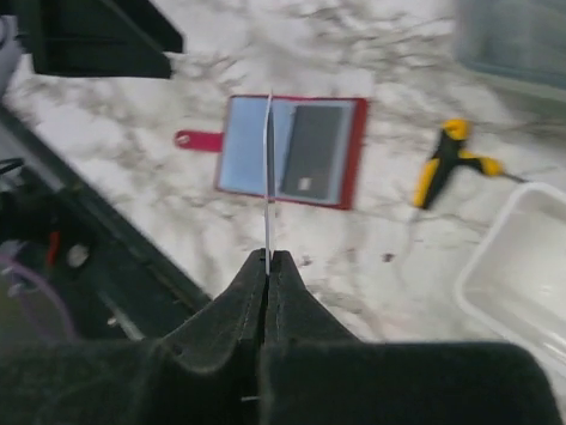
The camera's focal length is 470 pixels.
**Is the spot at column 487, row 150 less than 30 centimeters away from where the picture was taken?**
No

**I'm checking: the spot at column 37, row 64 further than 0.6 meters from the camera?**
No

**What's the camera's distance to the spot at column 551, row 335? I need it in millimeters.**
331 millimeters

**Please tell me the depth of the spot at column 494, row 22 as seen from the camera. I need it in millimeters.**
236 millimeters

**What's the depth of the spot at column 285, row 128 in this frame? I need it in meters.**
0.455 meters

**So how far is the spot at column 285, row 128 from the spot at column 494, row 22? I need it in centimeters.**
24.5 centimeters

